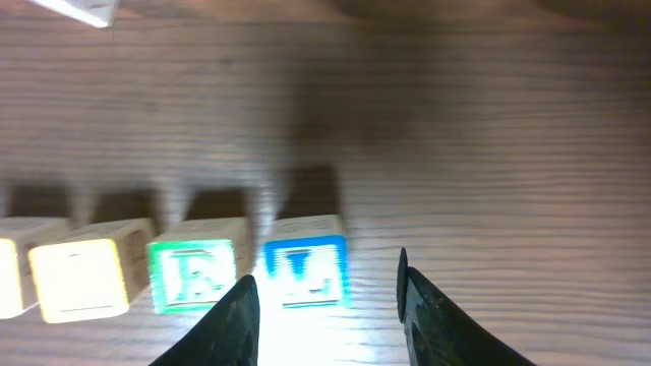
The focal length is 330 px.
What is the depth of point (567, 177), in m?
0.149
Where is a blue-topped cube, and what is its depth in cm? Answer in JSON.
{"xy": [306, 253], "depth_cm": 11.9}
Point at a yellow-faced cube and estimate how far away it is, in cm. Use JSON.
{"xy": [89, 268], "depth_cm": 11.8}
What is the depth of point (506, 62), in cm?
14.1
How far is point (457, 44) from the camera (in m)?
0.140
